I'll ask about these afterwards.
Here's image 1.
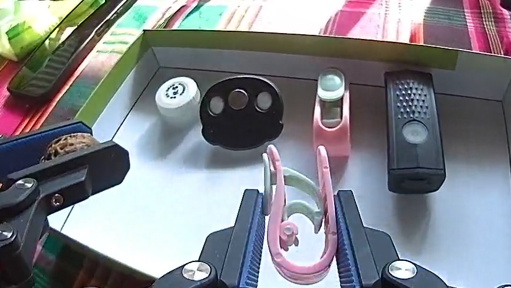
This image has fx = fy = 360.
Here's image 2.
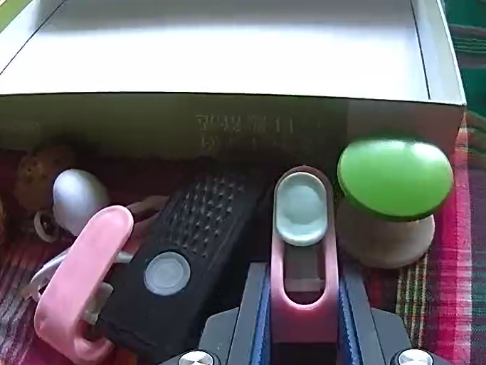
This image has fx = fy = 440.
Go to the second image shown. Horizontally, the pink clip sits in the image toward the left.
